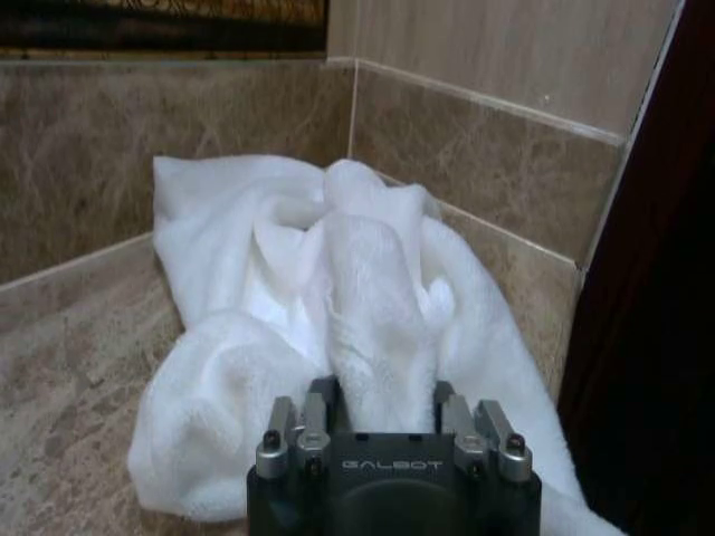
Need depth of the crumpled white towel at (258,290) from the camera. Answer in a sentence. The scene depth at the crumpled white towel at (258,290) is 21.7 centimeters.
Quick one: depth of the spot at (349,66)? Answer in a sentence. The spot at (349,66) is at a depth of 49.5 centimeters.
Which one is closer to the lens, the spot at (513,225) or the spot at (287,360), in this image? Answer in a sentence. Of the spot at (513,225) and the spot at (287,360), the one in front from the camera's view is the spot at (287,360).
whats closer to the camera the spot at (620,154) or the spot at (48,94)
Answer in a sentence. Between the spot at (620,154) and the spot at (48,94), the one closer to the camera is the spot at (48,94).
